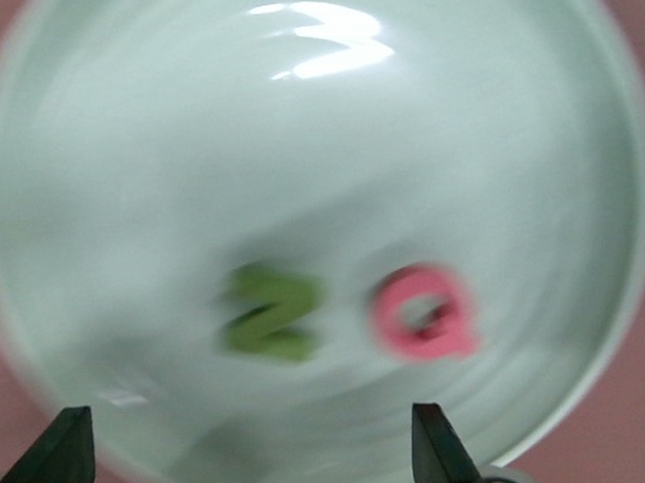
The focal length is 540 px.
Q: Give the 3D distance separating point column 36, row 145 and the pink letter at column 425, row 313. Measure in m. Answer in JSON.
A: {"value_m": 0.136}
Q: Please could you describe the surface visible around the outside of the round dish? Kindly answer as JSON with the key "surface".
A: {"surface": "a plain, dusky pink surface"}
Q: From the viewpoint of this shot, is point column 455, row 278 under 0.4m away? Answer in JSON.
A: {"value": true}
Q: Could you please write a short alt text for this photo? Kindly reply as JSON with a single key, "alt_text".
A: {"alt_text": "Two colourful letter-shaped pieces in a shiny, pale round dish, with dark gripper fingers at the bottom edge."}
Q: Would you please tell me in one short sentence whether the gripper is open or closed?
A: The gripper is open.
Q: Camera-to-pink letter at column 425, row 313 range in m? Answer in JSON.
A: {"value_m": 0.185}
